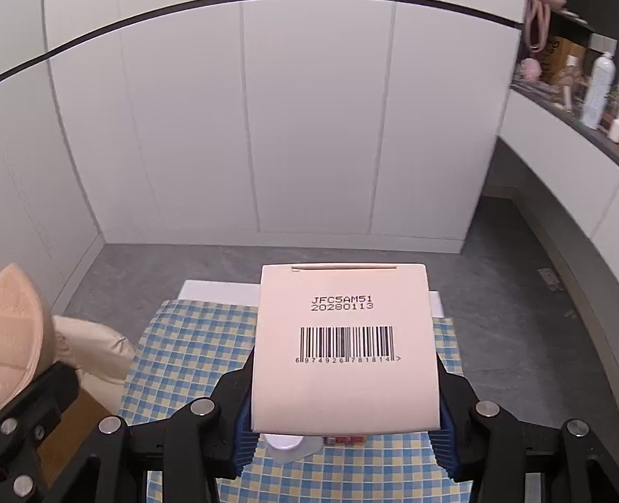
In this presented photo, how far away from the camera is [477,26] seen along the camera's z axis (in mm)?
745

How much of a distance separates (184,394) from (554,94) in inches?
57.15

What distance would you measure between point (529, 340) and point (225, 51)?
152.2 centimetres

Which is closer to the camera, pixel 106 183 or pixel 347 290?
pixel 347 290

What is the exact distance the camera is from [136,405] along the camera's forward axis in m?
0.457

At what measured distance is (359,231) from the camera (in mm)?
1362

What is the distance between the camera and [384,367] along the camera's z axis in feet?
0.266

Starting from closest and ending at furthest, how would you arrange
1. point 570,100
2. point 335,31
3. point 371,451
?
point 371,451
point 570,100
point 335,31

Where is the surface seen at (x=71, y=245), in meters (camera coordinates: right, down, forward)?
(-1.144, -0.039, 1.237)

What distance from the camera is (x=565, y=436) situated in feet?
0.168

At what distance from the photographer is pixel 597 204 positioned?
508mm

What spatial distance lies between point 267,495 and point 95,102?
1.402 meters

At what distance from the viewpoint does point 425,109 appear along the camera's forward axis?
0.978m

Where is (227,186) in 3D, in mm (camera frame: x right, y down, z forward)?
(-328, -259, 1251)

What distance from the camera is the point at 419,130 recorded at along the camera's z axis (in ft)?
3.384

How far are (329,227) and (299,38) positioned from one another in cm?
76.8

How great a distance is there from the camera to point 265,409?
79mm

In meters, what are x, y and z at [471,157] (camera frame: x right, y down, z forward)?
(0.599, -0.362, 1.072)

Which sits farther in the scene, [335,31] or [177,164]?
[177,164]

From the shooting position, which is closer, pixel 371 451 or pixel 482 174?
pixel 371 451

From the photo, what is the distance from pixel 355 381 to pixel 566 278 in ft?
5.526

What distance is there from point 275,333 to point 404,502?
0.442 meters

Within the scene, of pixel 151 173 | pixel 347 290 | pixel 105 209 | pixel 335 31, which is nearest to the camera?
pixel 347 290
